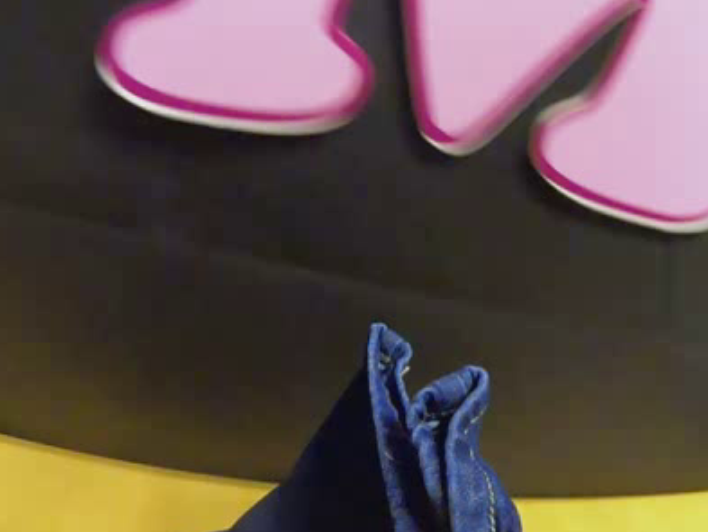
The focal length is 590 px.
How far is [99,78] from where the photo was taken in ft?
0.871

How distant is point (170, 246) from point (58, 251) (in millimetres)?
78

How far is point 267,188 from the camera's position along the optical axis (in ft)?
1.011

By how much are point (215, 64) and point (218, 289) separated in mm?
152

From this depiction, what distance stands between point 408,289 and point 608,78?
181 millimetres

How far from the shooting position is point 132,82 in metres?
0.267

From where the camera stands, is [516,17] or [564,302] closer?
[516,17]

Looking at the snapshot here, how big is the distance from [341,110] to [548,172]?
0.390 ft

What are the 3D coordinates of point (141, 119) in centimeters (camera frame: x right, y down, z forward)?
(-11.5, -8.6, 28.2)

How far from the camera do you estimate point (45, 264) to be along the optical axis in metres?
0.334

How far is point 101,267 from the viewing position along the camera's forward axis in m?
0.338

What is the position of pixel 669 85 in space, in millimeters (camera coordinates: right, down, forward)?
(165, -118, 268)

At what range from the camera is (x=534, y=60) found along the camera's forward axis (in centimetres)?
26.5

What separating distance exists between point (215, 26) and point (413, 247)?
0.178 meters

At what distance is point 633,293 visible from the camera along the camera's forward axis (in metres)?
0.348

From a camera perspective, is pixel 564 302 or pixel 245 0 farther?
pixel 564 302

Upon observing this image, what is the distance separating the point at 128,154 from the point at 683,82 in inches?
11.98

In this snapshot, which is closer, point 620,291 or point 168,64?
point 168,64

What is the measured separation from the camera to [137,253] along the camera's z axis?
331mm

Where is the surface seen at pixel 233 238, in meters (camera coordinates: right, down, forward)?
(-0.070, -0.018, 0.327)

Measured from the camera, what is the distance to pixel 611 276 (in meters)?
0.342
